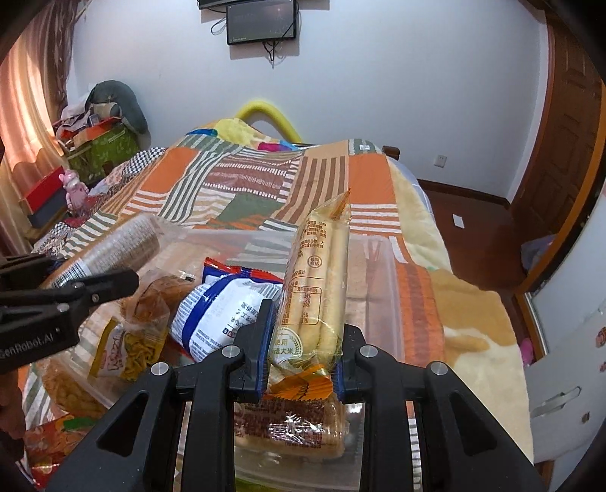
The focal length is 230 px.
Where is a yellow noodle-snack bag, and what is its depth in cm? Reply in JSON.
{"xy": [308, 332], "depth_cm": 8.3}
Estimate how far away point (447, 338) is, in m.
0.151
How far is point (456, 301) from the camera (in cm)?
18.6
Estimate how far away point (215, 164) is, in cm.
52.9
